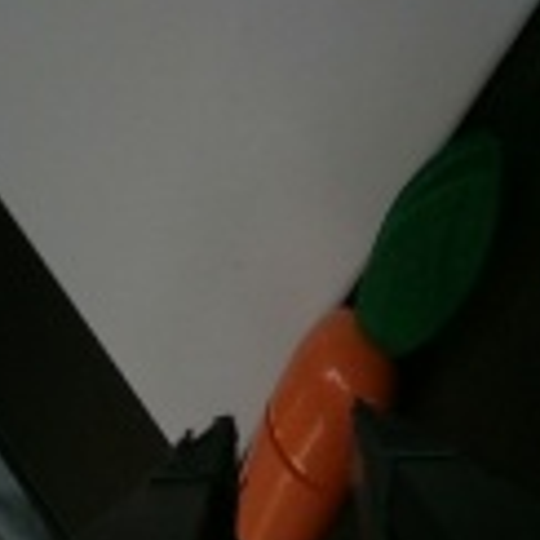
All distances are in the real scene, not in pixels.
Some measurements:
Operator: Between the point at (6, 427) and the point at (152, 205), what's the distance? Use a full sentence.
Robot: The distance separating the point at (6, 427) and the point at (152, 205) is roughly 149 millimeters.
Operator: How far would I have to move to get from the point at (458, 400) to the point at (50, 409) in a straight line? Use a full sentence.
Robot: The straight-line distance between the point at (458, 400) and the point at (50, 409) is 198 millimeters.
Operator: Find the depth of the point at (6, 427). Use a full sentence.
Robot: The camera's distance to the point at (6, 427) comes out to 356 millimeters.
